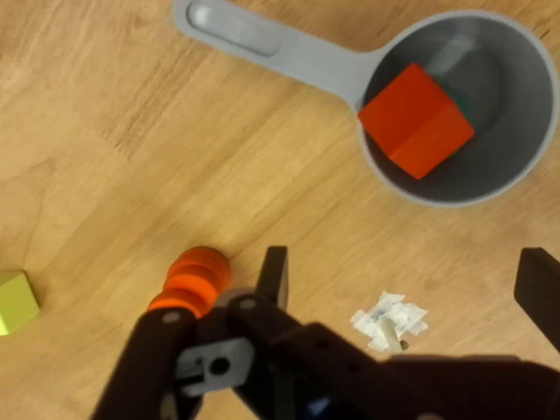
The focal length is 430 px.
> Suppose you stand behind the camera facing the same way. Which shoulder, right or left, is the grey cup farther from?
left
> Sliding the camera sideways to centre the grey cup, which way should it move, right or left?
right
